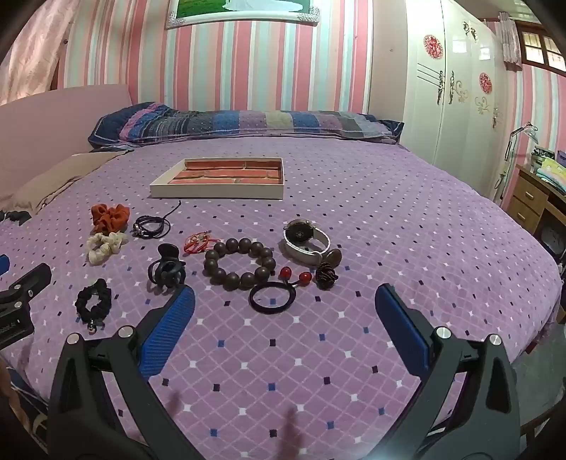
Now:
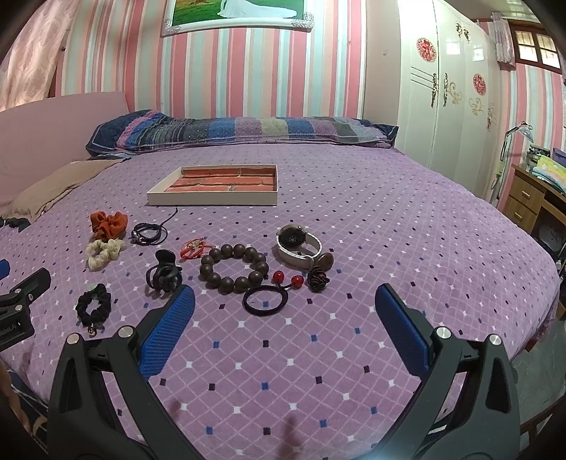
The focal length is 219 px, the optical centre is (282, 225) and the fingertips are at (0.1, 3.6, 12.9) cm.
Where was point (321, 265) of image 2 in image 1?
[330, 262]
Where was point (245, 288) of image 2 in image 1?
[251, 285]
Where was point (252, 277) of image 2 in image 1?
[258, 273]
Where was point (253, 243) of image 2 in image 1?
[259, 237]
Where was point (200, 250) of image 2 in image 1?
[204, 244]
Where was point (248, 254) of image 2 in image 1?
[254, 249]
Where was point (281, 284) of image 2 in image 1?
[288, 280]
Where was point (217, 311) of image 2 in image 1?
[222, 308]
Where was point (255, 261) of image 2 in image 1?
[261, 256]
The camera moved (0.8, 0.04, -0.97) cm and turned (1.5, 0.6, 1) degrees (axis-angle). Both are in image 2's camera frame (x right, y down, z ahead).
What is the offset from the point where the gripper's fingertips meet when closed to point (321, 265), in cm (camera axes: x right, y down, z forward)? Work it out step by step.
Match in image 1: (330, 262)
Lens distortion: small
Corrected for the turn = (330, 262) rotated by (-1.5, -0.6, -1) degrees = (329, 267)
Parallax in x = 329 - 321 = 8 px, too small to triangulate
Depth by eye ≈ 30.6 cm
Right of the camera ≈ 5.6 cm
Down from the camera ≈ 5.7 cm
From the fingertips = (right, down, depth) - fingertips = (5.6, 5.7, 30.6) - (0.1, 3.6, 12.9) = (5.5, 2.1, 17.7) cm
Is that point where the fingertips would close? no
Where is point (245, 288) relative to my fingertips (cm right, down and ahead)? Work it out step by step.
Match in image 1: (251, 285)
Lens distortion: small
Corrected for the turn = (251, 285) rotated by (-1.5, -0.6, -1) degrees = (250, 292)
Parallax in x = 250 - 245 = 5 px, too small to triangulate
Depth by eye ≈ 26.8 cm
Right of the camera ≈ -4.7 cm
Down from the camera ≈ 8.1 cm
From the fingertips = (right, down, depth) - fingertips = (-4.7, 8.1, 26.8) - (0.1, 3.6, 12.9) = (-4.8, 4.5, 13.9) cm
Is that point where the fingertips would close? no
